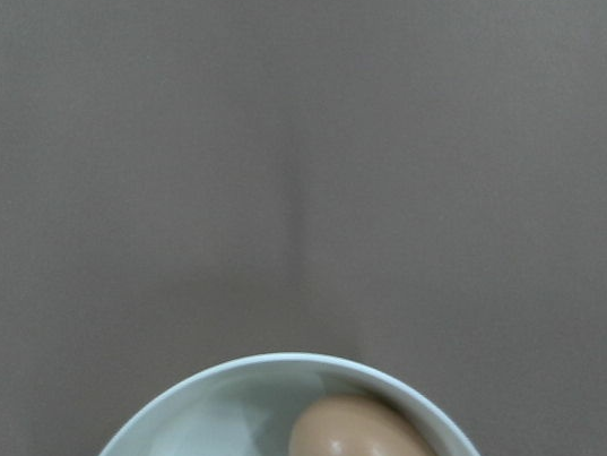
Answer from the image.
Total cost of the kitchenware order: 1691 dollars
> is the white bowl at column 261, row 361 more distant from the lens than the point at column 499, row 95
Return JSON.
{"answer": false}
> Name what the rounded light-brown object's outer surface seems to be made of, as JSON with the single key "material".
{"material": "eggshell"}
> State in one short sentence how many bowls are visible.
There is one bowl visible.
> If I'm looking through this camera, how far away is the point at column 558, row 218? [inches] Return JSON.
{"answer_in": 7.6}
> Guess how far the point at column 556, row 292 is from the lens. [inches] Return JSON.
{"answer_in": 7.5}
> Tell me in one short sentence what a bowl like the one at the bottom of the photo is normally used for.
It is normally used for holding or serving food.
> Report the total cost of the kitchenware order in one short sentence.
The kitchenware order costs 1691 dollars in total.
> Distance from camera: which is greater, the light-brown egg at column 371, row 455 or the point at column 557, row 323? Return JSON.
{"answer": "point at column 557, row 323"}
